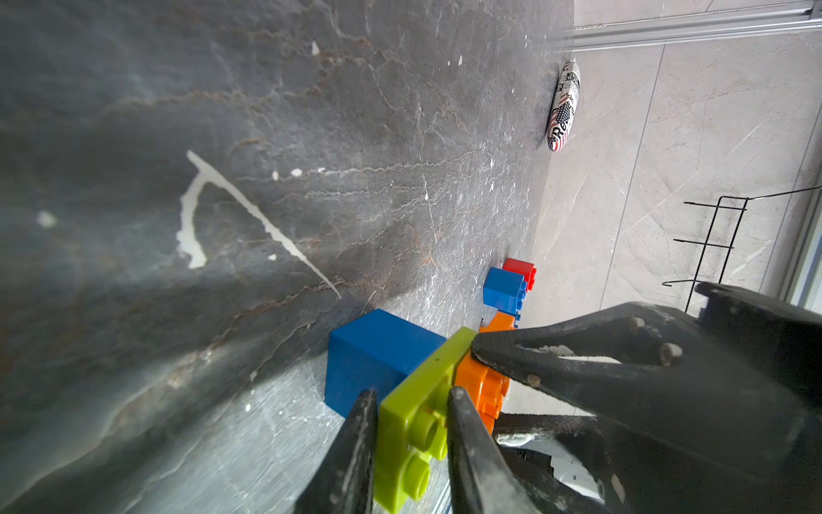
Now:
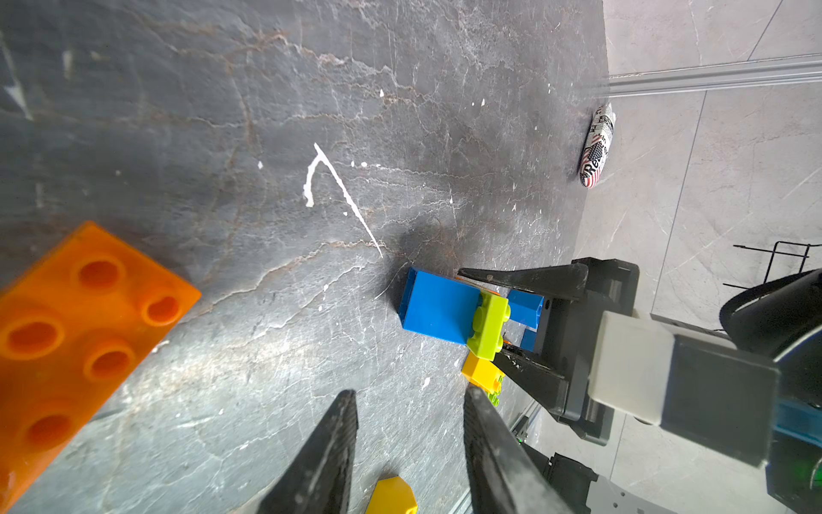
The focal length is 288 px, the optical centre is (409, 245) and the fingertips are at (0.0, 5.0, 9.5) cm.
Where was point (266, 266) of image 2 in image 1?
[116, 397]
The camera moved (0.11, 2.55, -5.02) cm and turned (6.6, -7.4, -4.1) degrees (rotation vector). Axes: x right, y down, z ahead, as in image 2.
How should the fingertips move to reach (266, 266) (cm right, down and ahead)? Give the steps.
In image 1: (116, 397)
Lens distortion: small
With the camera's turn undone = (116, 397) rotated by (-6.6, 7.4, 4.1) degrees = (159, 402)
Disparity in y = 402 - 266 = 136 px
Pixels from centre = 402 - 245 = 157 px
Depth = (focal length × move down - pixels from centre × move ahead) / disparity = (288 × 2.55 - 157 × (-5.02)) / 136 = (734.4 - (-788.14)) / 136 = 1522.54 / 136 = 11.2 cm
Right of the camera = (x - centre x) × depth / focal length = (266 - 409) × 11.2 / 288 = -5.6 cm
Down from the camera = (y - centre y) × depth / focal length = (266 - 245) × 11.2 / 288 = 0.8 cm
From the fingertips = (right, down, depth) - fingertips = (-5.6, 0.8, 11.2) - (0.0, 5.0, 9.5) = (-5.6, -4.2, 1.7) cm
Between the fingers? no
